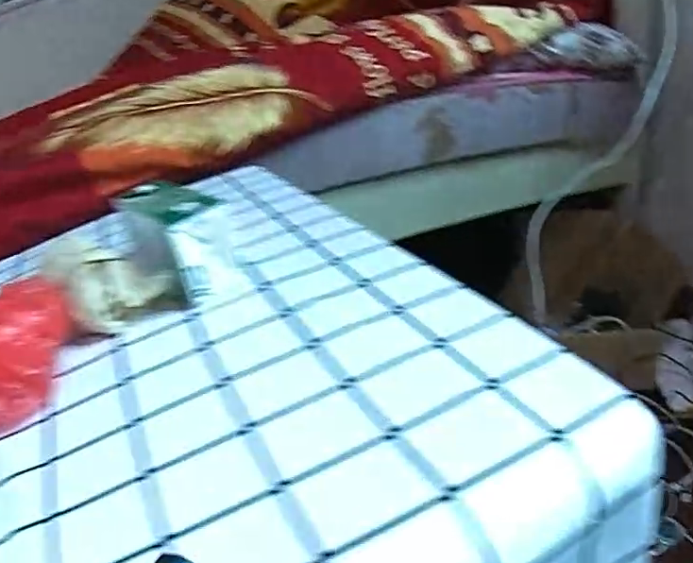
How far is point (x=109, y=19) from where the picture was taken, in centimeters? 177.4 cm
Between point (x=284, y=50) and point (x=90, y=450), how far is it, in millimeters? 624 mm
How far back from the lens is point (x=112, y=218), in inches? 21.9 in
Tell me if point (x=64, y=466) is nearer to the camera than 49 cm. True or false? true
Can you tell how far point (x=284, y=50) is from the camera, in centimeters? 72.8 cm
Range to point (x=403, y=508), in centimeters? 17.2 cm
